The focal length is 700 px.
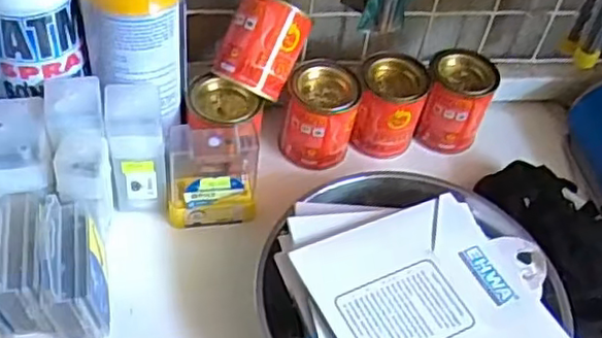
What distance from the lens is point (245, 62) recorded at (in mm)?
499

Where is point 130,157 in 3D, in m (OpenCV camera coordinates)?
(-0.112, -0.008, 0.454)

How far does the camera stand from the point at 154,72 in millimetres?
453

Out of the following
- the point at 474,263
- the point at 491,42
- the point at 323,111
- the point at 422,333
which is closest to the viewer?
the point at 422,333

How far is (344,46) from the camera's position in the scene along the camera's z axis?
608 millimetres

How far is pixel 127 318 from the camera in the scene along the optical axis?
451mm

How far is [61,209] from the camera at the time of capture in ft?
1.420

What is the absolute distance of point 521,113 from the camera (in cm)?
63.7

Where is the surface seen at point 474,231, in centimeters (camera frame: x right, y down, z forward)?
(11.6, 4.2, 46.7)

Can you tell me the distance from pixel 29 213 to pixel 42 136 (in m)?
0.049

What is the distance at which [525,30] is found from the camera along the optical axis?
0.627 metres

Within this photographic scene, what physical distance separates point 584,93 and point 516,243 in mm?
215

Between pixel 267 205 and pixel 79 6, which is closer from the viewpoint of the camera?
pixel 79 6

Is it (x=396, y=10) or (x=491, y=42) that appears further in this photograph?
(x=491, y=42)

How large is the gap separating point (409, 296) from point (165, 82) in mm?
212

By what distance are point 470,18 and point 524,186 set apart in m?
0.169

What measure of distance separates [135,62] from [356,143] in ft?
0.667

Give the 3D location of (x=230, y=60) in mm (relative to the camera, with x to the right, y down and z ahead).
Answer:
(-51, -78, 502)

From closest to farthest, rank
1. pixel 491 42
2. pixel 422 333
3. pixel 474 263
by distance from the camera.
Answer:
1. pixel 422 333
2. pixel 474 263
3. pixel 491 42

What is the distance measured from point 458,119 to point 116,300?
0.293 metres

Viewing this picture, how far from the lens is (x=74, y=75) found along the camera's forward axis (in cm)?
46.3

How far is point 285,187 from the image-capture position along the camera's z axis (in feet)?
1.819
